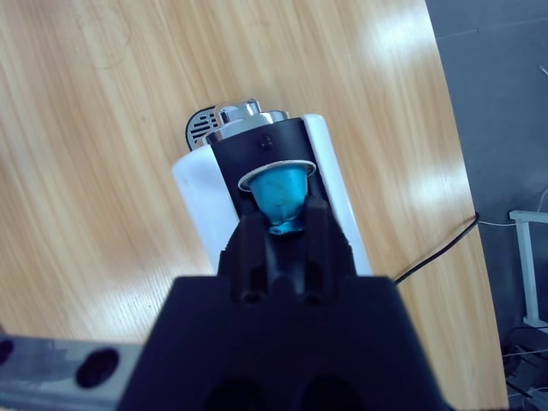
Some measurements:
[request] The blue capsule at pixel (278,199) — depth? Use a full sentence.
[reply] Seen from the camera, the blue capsule at pixel (278,199) lies at a depth of 116 mm.
[request] Depth reading at the white coffee machine at pixel (334,183)? Use a full sentence.
[reply] The white coffee machine at pixel (334,183) lies at roughly 146 mm from the camera.
[request] Tell me which of pixel (529,370) and pixel (158,12) is more distant from the lens. Use a full sentence.
[reply] Of pixel (529,370) and pixel (158,12), the camera is farther from pixel (529,370).
